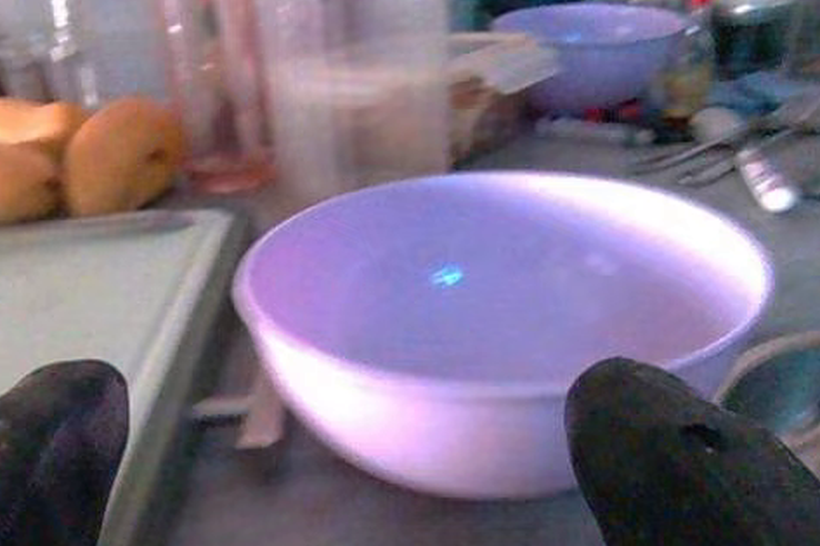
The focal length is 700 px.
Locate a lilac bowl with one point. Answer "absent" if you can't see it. [494, 325]
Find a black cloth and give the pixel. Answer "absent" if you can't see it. absent
